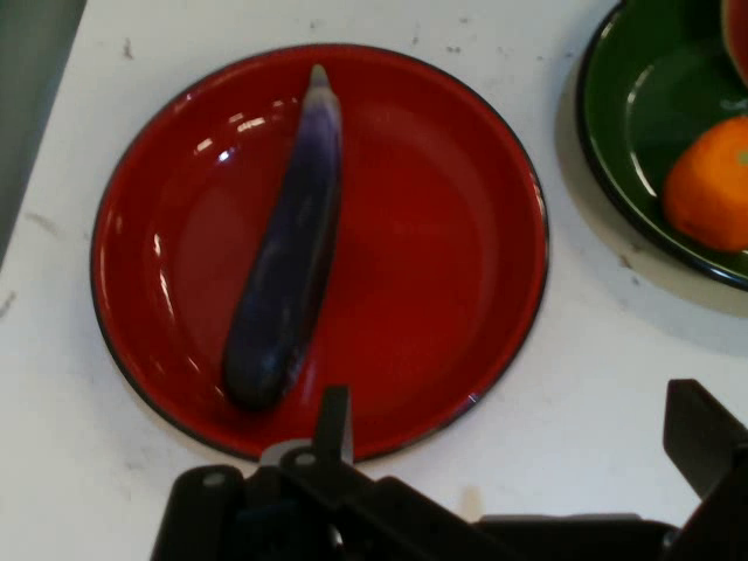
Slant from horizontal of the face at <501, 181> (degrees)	54°
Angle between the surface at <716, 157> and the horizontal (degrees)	19°
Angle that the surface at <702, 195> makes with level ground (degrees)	68°
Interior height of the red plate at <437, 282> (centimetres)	3.1 cm
